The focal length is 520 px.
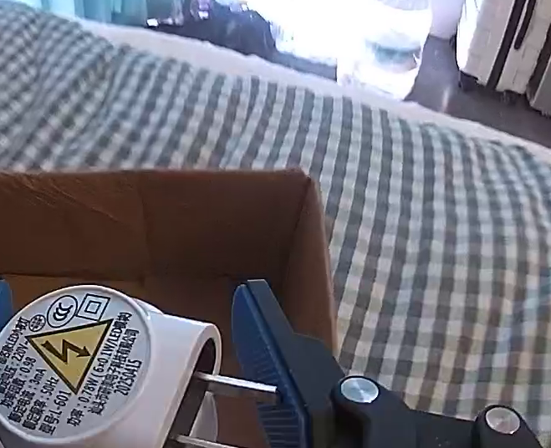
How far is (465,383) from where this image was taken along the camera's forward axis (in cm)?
29.6

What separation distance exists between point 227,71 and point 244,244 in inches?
11.26

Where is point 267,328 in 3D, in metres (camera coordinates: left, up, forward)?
(0.001, -0.021, 0.105)

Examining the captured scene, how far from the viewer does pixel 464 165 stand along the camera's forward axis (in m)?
0.42

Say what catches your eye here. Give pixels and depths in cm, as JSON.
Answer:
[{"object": "cardboard box", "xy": [116, 213], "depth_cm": 26.8}, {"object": "white plug-in night light", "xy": [104, 384], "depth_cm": 8.1}]

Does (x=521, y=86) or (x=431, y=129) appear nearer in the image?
(x=431, y=129)

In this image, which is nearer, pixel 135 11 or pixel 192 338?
pixel 192 338

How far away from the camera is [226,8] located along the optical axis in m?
1.80

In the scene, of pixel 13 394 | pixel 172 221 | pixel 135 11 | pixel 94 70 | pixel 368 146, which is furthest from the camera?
pixel 135 11

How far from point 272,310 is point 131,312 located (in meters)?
0.03

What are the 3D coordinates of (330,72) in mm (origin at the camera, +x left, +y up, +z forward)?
(-208, 515, 1752)

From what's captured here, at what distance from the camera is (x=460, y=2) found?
195.1 cm

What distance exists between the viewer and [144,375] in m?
0.08

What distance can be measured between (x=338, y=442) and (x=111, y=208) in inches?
8.40

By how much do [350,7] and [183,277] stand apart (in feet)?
5.04

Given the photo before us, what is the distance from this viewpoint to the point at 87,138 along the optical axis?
0.40m

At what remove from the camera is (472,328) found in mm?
313

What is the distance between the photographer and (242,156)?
0.41 metres
